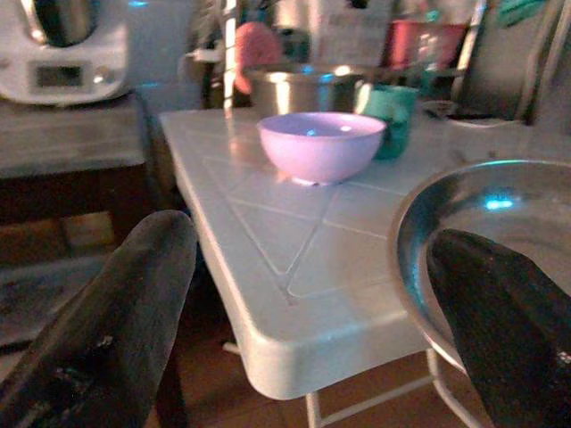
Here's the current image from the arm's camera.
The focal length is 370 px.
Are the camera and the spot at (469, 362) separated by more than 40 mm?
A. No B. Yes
B
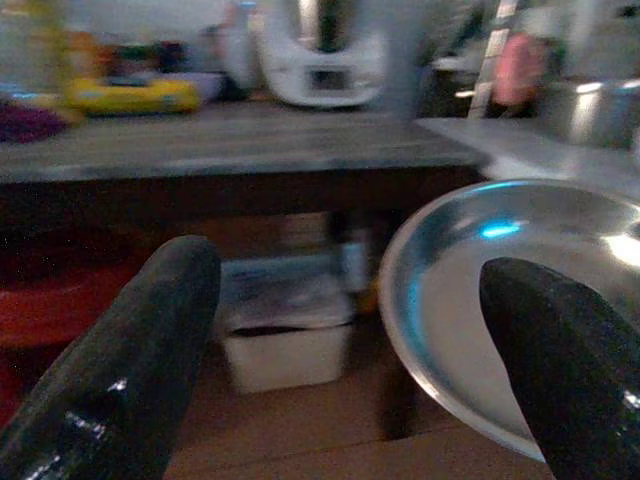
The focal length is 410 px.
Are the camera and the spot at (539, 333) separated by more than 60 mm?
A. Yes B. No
A
